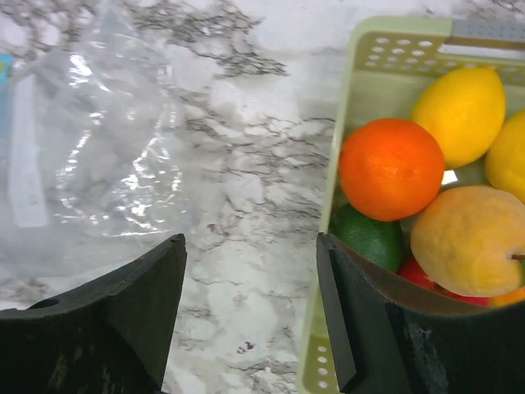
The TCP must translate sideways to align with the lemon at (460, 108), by 15.2 centimetres to the right.
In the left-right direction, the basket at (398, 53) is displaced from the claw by 11.0 centimetres to the right.
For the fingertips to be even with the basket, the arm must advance 16.3 centimetres.
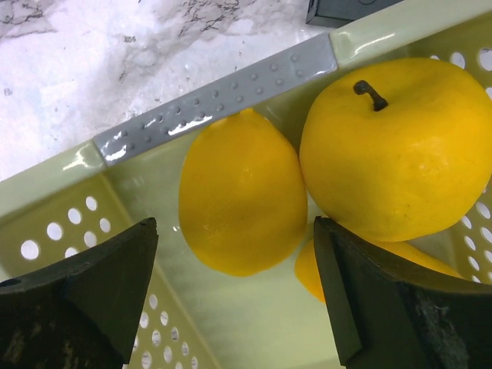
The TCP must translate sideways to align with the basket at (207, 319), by 2.5 centimetres to the left.
